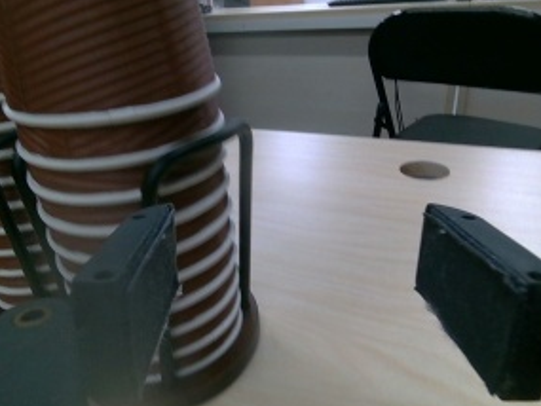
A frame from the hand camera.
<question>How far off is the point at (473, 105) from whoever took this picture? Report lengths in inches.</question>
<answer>56.7 inches from the camera.</answer>
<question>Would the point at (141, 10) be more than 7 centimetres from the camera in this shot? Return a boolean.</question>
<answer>true</answer>
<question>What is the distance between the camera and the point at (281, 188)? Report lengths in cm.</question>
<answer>About 41.7 centimetres from the camera.</answer>
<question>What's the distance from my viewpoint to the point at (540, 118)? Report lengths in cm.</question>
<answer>138.0 centimetres from the camera.</answer>
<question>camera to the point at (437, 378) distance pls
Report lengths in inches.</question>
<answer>8.2 inches from the camera.</answer>
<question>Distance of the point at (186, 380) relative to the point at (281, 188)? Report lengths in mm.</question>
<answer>I get 245 millimetres.</answer>
